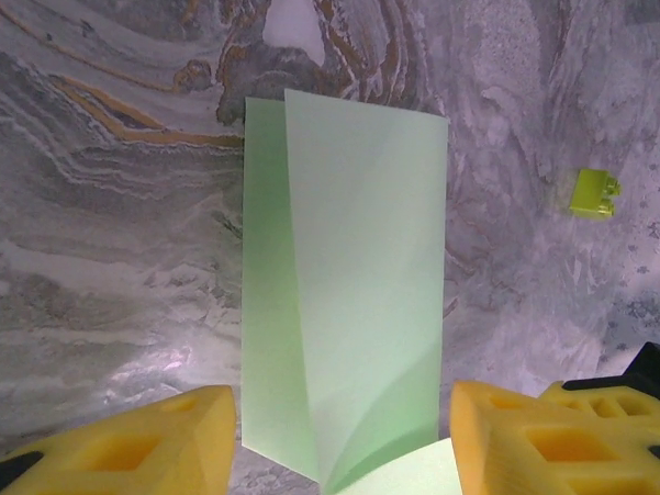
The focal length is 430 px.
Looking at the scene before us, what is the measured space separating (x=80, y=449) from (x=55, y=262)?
0.121 feet

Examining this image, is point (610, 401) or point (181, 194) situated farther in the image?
point (610, 401)

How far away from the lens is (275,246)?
0.112 m

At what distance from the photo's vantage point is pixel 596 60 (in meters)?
0.294

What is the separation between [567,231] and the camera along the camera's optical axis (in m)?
0.332

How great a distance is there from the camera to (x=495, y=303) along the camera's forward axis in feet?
0.845

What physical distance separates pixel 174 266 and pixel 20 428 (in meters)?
0.044

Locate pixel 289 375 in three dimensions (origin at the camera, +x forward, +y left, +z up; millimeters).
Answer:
(117, 11, -35)

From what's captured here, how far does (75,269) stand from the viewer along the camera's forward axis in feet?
0.286

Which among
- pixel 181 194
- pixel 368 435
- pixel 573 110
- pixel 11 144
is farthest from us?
pixel 573 110

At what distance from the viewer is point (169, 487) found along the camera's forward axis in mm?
61

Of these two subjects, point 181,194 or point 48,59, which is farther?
point 181,194

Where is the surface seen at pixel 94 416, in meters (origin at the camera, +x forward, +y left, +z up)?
(0.097, 0.053, -0.038)

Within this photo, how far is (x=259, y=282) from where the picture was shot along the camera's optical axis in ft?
0.381

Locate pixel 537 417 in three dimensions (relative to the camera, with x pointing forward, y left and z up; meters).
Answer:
(0.072, -0.035, -0.029)

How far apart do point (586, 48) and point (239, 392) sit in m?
0.297

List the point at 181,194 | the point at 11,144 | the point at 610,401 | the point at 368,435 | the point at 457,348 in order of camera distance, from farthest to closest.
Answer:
the point at 457,348 → the point at 610,401 → the point at 368,435 → the point at 181,194 → the point at 11,144

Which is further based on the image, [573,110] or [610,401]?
[573,110]

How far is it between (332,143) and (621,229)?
1.648 ft

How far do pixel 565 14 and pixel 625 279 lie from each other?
1.639 ft

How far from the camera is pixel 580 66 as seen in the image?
27.3 centimetres

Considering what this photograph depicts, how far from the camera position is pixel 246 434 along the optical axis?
0.128m

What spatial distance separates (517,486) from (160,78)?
0.098m
